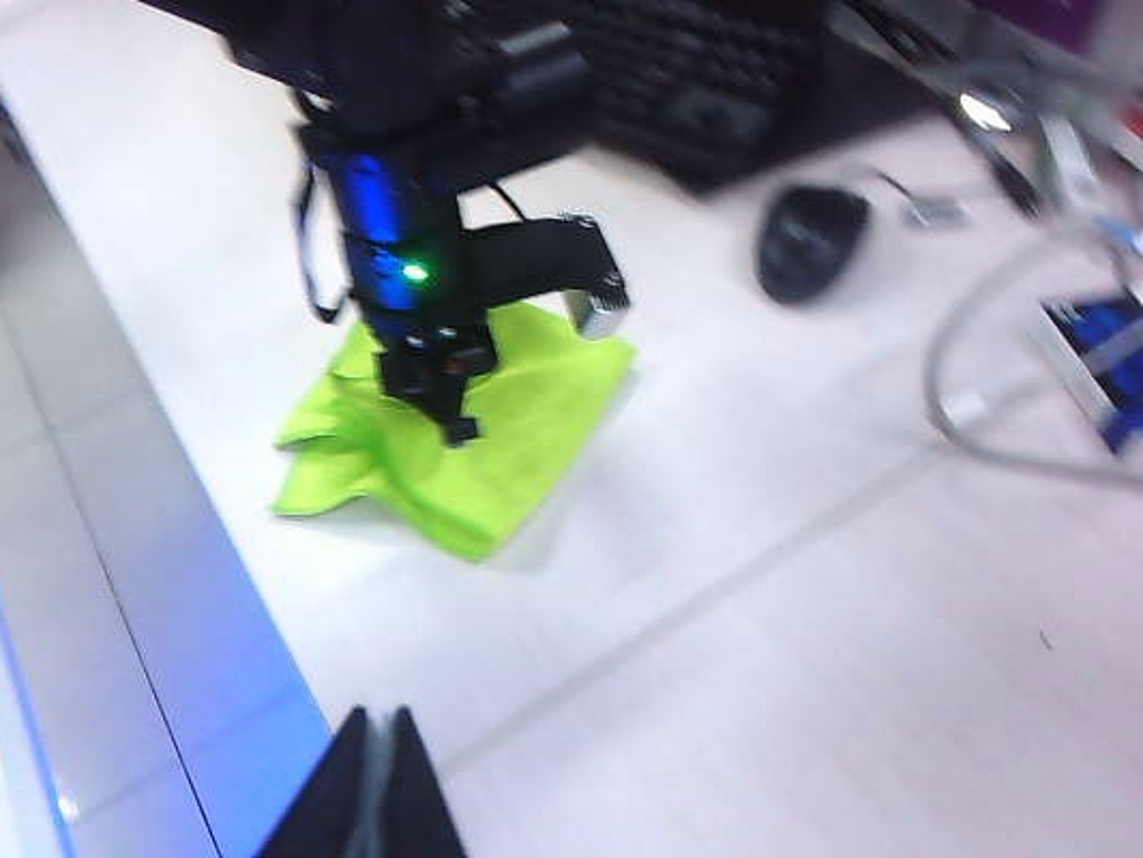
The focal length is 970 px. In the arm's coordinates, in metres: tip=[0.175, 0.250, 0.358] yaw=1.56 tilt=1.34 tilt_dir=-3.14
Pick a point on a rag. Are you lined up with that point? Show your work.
Rag: at (511, 438)
Where the gripper would land, going straight down: below the image
Offset right in the image: about 0.005 m
Offset up in the image: about 0.296 m
Image right, in the arm's axes = (cos(yaw), sin(yaw)) = (cos(1.56), sin(1.56)) = (0.011, 1.000)
Image up, in the arm's axes = (-sin(yaw), cos(yaw)) = (-1.000, 0.011)
Move = offset right * image right + offset up * image up = 0.005 * (0.011, 1.000) + 0.296 * (-1.000, 0.011) = (-0.296, 0.008) m
Target = tip + move = (0.175, 0.250) + (-0.296, 0.008) = (-0.121, 0.258) m
Length of the move = sqrt((-0.296)^2 + 0.008^2) = 0.296 m
Lined up (within 0.02 m)? 0.296 >= 0.02, so no
